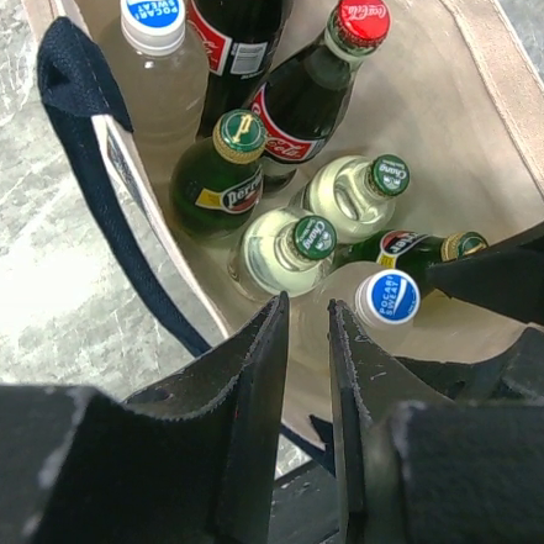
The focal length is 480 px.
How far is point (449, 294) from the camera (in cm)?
25.8
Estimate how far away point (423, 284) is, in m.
0.326
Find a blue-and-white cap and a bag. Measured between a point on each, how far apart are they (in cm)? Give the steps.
Blue-and-white cap: pixel (152, 6), depth ~ 23.1 cm
Bag: pixel (450, 96), depth ~ 29.8 cm
Offset in the image plane ~ 16.2 cm
Depth offset = 29.8 - 23.1 = 6.7 cm
Distance = sqrt(offset in the image plane**2 + depth offset**2) = sqrt(16.2**2 + 6.7**2) = 17.5 cm
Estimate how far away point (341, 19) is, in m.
0.225
